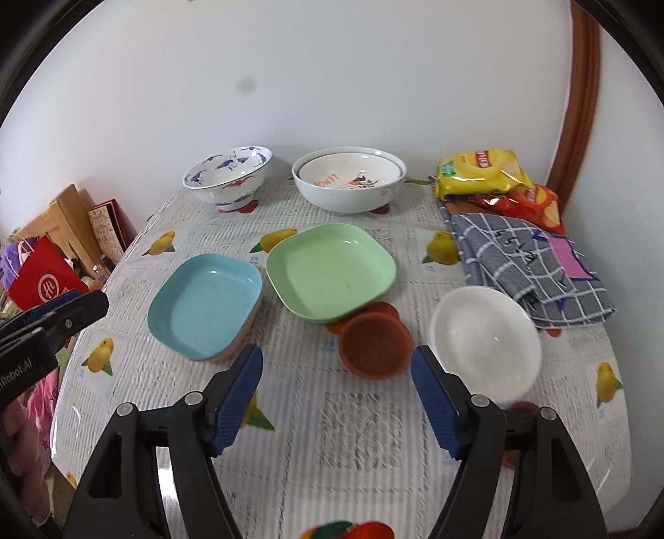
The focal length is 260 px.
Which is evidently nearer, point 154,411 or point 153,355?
point 154,411

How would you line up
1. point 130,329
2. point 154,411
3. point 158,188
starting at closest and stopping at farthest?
point 154,411 → point 130,329 → point 158,188

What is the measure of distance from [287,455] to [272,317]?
0.156 metres

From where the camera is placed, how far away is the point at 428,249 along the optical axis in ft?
1.169

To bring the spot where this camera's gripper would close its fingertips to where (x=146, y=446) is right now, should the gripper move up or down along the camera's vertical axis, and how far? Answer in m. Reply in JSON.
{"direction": "down", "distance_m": 0.019}

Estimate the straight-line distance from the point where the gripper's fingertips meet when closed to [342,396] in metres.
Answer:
0.124

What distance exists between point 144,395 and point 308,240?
0.982 ft

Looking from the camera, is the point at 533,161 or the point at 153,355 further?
the point at 533,161

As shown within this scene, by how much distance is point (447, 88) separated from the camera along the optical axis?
0.362m

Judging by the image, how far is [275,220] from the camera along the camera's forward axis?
0.415 metres

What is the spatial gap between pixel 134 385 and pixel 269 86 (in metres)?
0.558

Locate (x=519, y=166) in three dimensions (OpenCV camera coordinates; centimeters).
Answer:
(32.0, -20.4, 33.0)

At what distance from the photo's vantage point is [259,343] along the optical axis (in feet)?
0.886

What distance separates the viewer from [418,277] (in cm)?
32.2

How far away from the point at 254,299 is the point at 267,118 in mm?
396

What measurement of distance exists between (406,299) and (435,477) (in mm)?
203

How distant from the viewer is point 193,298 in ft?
0.984

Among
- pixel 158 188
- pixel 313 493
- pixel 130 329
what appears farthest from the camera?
pixel 158 188

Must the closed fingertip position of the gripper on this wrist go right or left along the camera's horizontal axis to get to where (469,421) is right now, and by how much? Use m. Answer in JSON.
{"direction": "right", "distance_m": 0.041}

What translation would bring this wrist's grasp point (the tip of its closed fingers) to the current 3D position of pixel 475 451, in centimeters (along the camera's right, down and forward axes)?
(3.6, 0.9, -7.9)

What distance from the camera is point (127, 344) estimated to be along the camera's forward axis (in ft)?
0.852

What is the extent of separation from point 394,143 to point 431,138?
0.081m

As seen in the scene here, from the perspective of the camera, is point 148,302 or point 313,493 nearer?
point 313,493

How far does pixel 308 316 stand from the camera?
289mm

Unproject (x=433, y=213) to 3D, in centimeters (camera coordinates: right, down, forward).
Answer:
(17.1, -12.3, 42.0)

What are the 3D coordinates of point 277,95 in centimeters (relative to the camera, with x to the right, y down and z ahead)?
(-12.1, -37.7, 40.3)

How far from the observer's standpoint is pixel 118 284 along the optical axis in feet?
1.094
